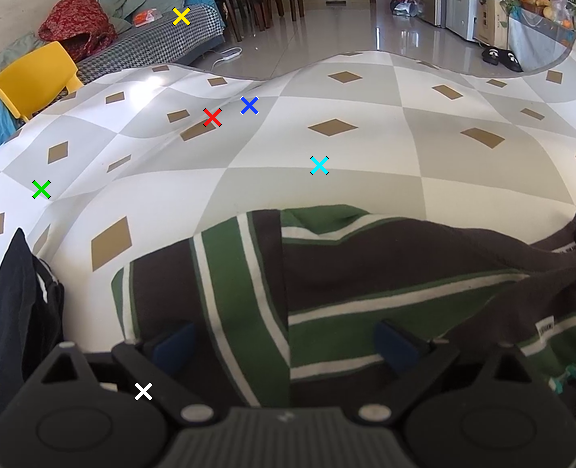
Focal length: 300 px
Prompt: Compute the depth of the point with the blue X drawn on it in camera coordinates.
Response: The point with the blue X drawn on it has a depth from the camera of 38.5 cm.

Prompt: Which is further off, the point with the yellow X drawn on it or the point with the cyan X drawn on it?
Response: Of the point with the yellow X drawn on it and the point with the cyan X drawn on it, the one farther from the camera is the point with the yellow X drawn on it.

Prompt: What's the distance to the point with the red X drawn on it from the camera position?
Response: By my estimate, the point with the red X drawn on it is 37.9 cm from the camera.

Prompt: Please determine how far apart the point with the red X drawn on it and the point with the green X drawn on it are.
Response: Taking depth into account, the point with the red X drawn on it and the point with the green X drawn on it are 33.0 cm apart.

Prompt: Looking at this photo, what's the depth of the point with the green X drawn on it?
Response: Seen from the camera, the point with the green X drawn on it lies at a depth of 38.5 cm.

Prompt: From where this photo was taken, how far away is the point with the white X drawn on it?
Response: The distance between the lens and the point with the white X drawn on it is 6.5 cm.

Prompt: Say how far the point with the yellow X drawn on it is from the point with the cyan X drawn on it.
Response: The 3D distance between the point with the yellow X drawn on it and the point with the cyan X drawn on it comes to 161.8 cm.

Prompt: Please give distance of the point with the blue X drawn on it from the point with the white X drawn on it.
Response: The Euclidean distance from the point with the blue X drawn on it to the point with the white X drawn on it measures 38.8 cm.

